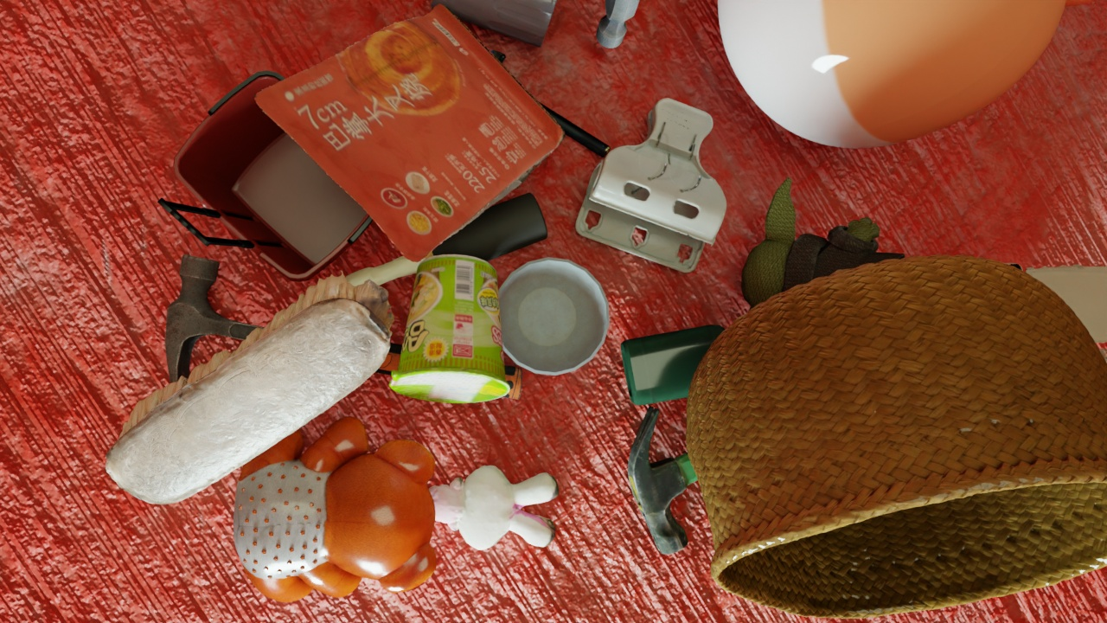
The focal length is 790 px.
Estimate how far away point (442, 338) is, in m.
0.624
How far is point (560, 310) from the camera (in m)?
0.714
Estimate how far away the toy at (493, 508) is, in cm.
72.6
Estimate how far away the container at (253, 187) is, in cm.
62.7
